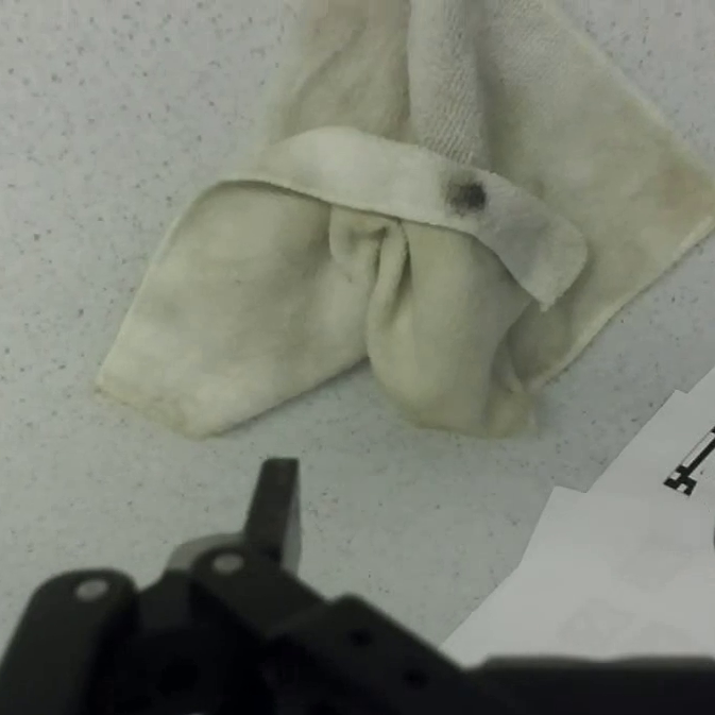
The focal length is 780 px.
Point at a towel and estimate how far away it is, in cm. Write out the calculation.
Pixel: (472, 192)
Endpoints: (206, 436), (587, 37)
Size in pixels = sqrt((587 - 206)^2 + (436 - 37)^2) = 552 px
True size ≈ 22.7 cm
Distance from the camera = focal length * true size / size in pixels = 780 * 22.7 / 552 = 32.1 cm
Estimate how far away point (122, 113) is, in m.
0.285
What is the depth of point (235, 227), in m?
0.310
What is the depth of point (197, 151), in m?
0.295
